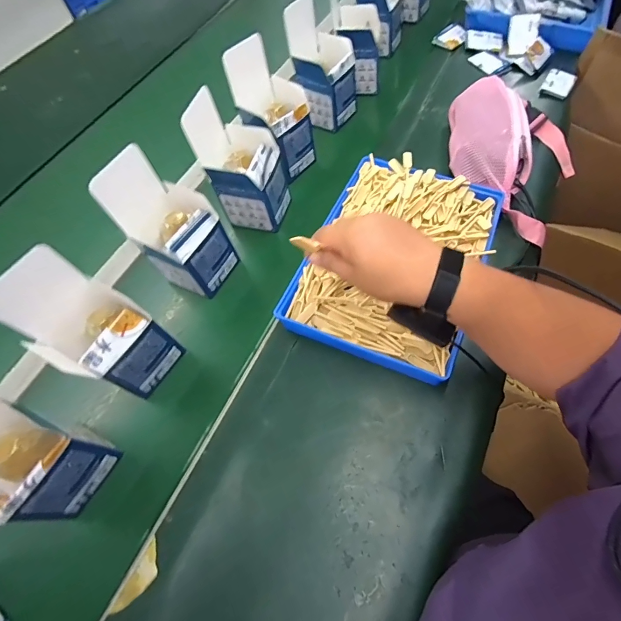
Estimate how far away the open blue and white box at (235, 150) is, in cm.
54.0
